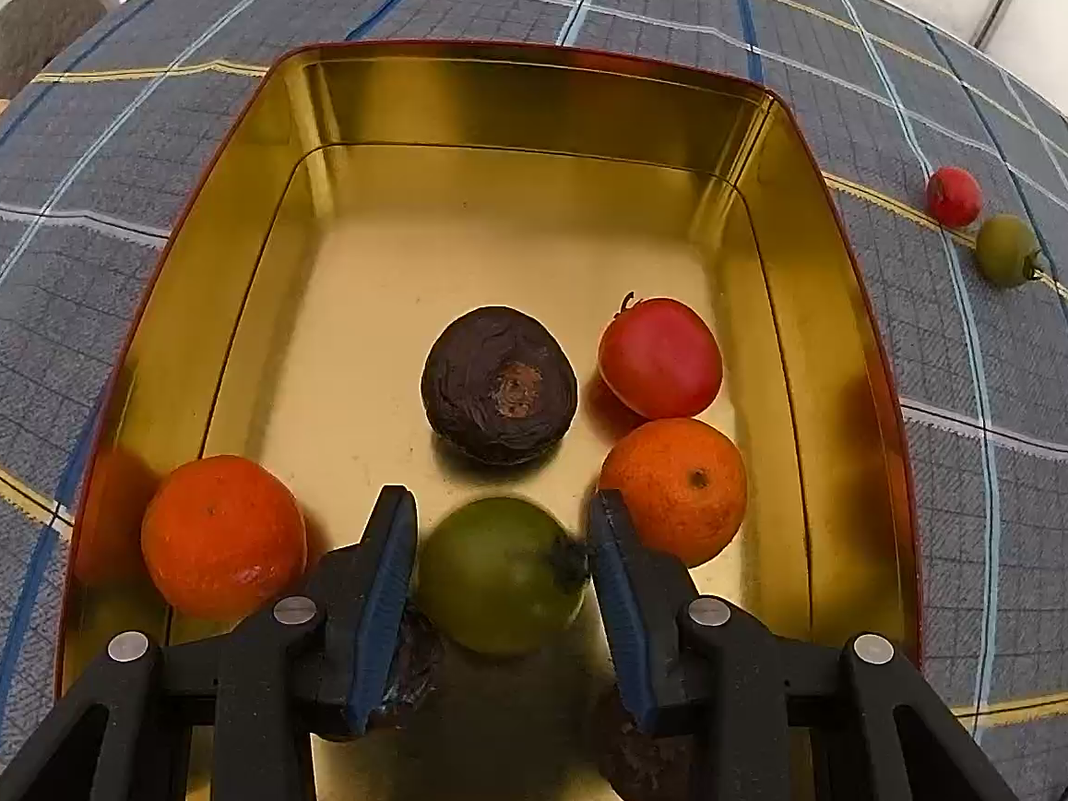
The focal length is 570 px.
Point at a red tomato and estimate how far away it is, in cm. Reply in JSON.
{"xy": [659, 359], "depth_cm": 13.7}
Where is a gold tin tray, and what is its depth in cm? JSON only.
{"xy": [532, 99], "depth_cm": 18.3}
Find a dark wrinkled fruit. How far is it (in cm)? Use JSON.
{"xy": [500, 384], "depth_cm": 13.3}
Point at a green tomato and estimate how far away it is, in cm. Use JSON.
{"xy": [500, 576], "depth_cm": 10.5}
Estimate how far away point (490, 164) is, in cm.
20.2
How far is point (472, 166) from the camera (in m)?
0.202
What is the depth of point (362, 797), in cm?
10.5
